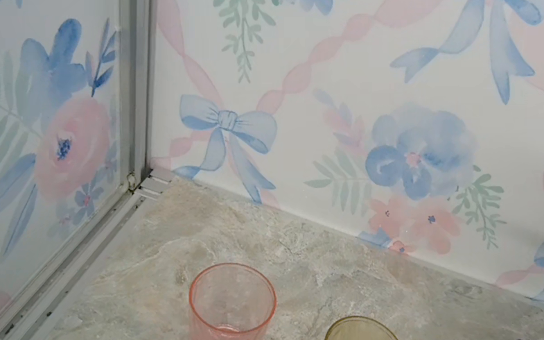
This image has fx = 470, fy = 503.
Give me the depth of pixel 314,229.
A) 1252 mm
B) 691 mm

B

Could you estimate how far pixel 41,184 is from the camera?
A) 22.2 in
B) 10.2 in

A

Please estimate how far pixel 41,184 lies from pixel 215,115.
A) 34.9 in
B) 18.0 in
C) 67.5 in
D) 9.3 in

D

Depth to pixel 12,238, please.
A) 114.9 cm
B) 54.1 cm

B

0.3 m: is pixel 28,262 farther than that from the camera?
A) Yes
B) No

A

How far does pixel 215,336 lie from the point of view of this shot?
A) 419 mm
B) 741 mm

A

